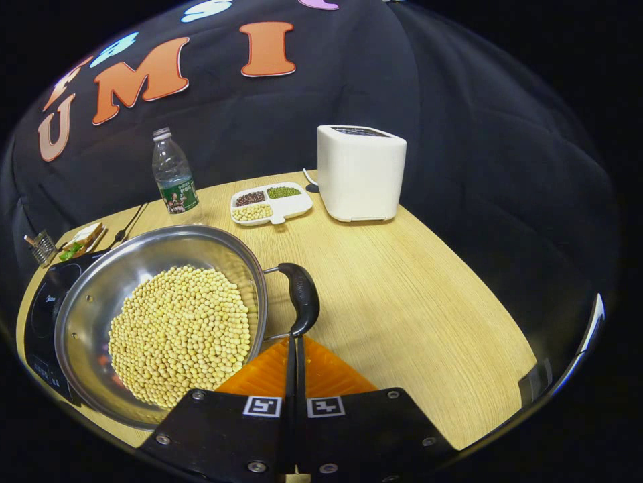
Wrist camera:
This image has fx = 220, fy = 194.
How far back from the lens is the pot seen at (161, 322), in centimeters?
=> 17.9 cm
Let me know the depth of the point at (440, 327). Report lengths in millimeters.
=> 203 mm
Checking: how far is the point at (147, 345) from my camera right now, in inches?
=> 5.8 in
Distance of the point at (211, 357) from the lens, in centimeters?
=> 15.7 cm
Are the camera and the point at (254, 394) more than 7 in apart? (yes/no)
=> No
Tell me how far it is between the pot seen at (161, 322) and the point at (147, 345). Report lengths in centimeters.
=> 4.0 cm
